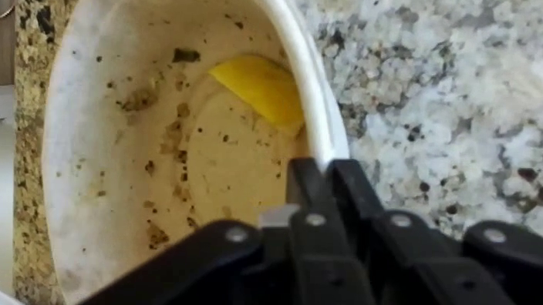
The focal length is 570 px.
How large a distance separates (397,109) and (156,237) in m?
0.15

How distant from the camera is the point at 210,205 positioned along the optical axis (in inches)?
12.24

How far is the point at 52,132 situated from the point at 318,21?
0.15 m

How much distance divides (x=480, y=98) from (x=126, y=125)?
18.0 cm

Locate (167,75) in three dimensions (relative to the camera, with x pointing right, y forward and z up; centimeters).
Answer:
(-5.6, 30.1, 4.1)

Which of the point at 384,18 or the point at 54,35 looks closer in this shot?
the point at 384,18

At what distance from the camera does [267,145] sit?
0.28m

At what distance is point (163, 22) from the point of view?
0.901 ft

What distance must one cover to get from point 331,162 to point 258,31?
0.11 meters

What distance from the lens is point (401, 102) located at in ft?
0.83

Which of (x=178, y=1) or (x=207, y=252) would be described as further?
(x=178, y=1)

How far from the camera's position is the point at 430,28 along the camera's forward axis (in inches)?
9.50

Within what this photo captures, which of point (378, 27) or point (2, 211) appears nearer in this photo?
point (378, 27)

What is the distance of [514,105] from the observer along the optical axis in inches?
9.02

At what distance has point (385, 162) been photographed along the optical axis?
0.26m

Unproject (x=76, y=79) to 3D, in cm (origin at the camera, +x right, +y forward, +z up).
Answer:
(-10.0, 28.4, 3.8)

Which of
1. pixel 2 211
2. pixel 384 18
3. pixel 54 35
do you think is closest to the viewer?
pixel 384 18

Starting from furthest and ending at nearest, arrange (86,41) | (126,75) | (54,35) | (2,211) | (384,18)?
(2,211) > (54,35) > (126,75) > (86,41) > (384,18)

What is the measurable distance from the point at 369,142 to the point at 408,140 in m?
0.02

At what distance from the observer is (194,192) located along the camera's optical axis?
316mm

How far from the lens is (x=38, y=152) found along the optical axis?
0.41m

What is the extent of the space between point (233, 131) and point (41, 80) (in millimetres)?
175

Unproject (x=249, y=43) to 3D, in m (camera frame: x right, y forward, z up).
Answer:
(-0.011, 0.273, 0.053)
